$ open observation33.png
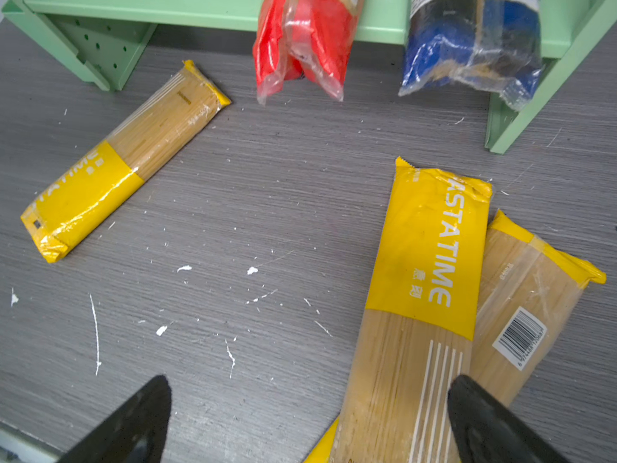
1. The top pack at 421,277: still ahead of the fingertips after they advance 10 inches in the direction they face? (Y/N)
N.
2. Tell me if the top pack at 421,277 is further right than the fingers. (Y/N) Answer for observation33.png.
Y.
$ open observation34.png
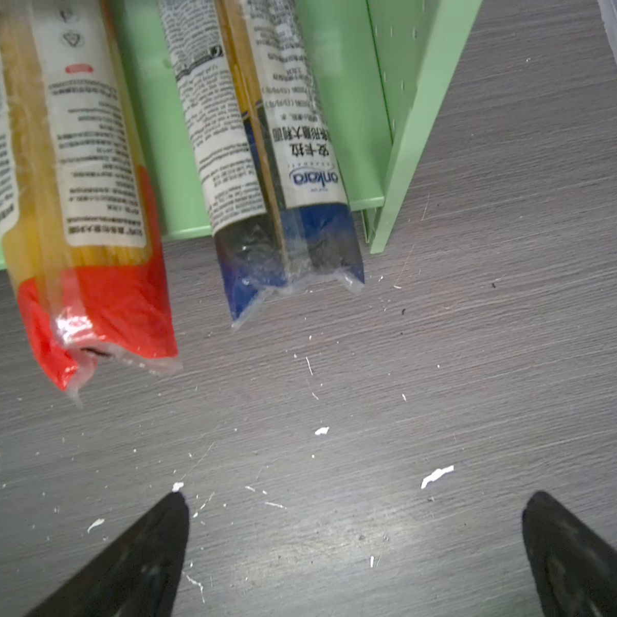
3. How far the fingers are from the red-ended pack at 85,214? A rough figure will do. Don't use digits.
Seven inches.
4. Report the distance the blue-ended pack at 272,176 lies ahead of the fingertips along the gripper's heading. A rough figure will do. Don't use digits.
Five inches.
